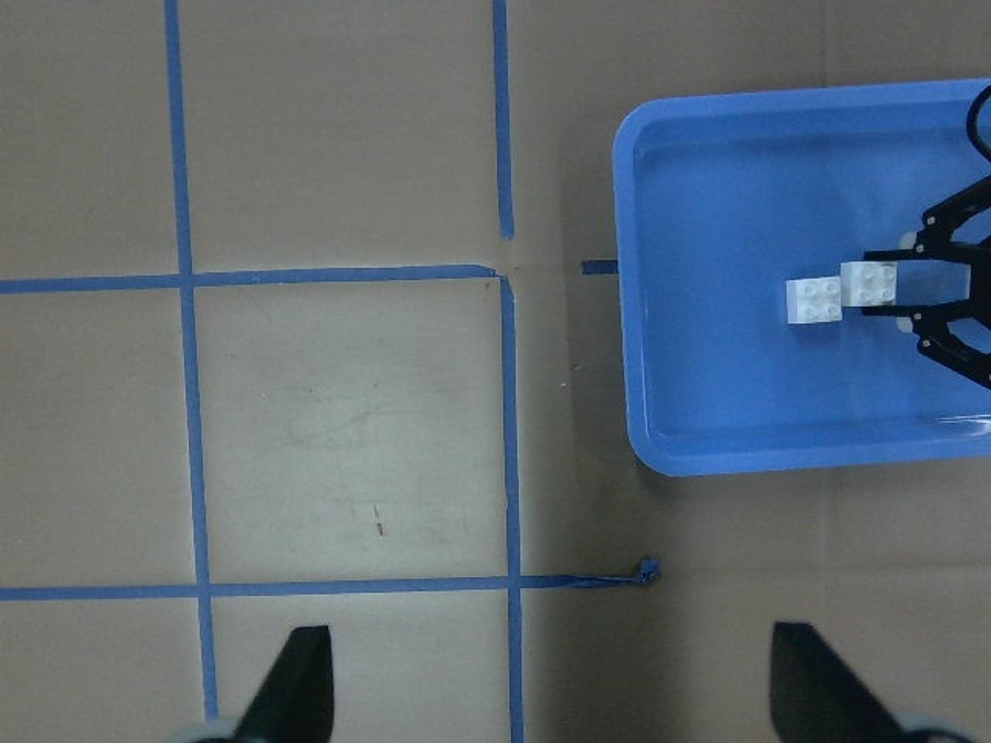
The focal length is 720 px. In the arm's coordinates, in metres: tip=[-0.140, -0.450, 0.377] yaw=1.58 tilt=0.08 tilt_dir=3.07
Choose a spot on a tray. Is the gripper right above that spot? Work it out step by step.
Tray: at (774, 457)
Going straight down, the gripper lands at: (517, 433)
Offset right in the image ≈ 0.185 m
Offset up in the image ≈ -0.019 m
Image right, in the arm's axes = (cos(yaw), sin(yaw)) = (cos(1.58), sin(1.58)) = (-0.009, 1.000)
Image up, in the arm's axes = (-sin(yaw), cos(yaw)) = (-1.000, -0.009)
Move = offset right × image right + offset up × image up = 0.185 × (-0.009, 1.000) + (-0.019) × (-1.000, -0.009) = (0.017, 0.185) m
Goal = tip + move = (-0.140, -0.450) + (0.017, 0.185) = (-0.123, -0.265) m
Length of the move = √(0.017² + 0.185²) = 0.186 m
Lined up (within 0.02 m)? 0.186 ≥ 0.02, so no
